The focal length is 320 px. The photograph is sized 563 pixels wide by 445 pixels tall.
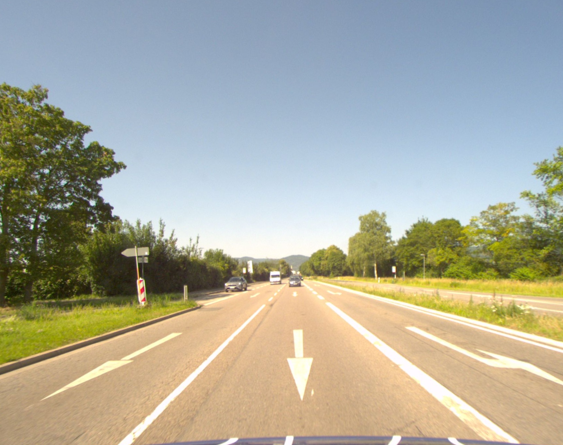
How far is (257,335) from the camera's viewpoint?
8.55 m

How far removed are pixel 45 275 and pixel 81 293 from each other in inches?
271

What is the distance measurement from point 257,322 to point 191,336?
2941mm

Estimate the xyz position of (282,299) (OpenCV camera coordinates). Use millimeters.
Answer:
(99, 5329, 21076)

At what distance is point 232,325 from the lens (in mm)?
10564

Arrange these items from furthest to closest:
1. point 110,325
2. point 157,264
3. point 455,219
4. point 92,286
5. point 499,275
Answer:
point 455,219 → point 499,275 → point 157,264 → point 92,286 → point 110,325

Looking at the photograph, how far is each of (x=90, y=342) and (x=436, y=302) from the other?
1282 cm

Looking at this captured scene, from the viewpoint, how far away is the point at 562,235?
42935 mm

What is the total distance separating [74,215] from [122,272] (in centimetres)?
617

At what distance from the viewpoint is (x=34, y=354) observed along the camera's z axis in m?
6.48

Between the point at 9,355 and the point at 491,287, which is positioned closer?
the point at 9,355

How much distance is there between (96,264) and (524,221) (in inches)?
2052

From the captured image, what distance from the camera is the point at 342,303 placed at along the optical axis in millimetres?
17005

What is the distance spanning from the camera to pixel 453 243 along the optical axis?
212 ft

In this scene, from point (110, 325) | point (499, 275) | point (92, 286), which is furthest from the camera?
point (499, 275)

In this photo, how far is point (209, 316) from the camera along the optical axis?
1339 cm

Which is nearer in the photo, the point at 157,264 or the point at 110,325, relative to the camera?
the point at 110,325

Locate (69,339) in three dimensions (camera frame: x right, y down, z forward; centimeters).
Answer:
(-557, 308, 809)

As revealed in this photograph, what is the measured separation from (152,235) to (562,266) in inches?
1843

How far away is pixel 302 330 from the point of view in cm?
905

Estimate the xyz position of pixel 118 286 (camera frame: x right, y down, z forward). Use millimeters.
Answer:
(-13275, 5307, 25791)

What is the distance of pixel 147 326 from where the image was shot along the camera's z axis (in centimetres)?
1054

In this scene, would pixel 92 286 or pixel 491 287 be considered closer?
pixel 92 286
